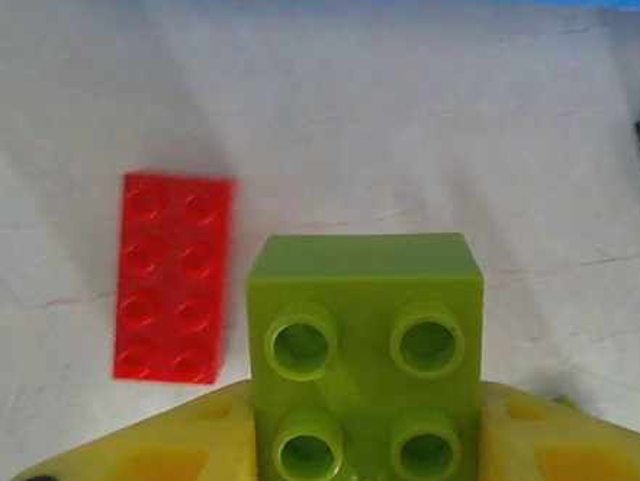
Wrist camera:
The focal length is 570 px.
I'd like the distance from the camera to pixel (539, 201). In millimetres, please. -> That's 191 mm.
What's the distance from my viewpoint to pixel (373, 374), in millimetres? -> 81 mm.
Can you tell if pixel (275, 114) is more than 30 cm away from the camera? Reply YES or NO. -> NO
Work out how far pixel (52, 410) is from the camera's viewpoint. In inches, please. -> Around 8.0 in.
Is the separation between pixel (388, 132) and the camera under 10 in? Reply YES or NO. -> YES
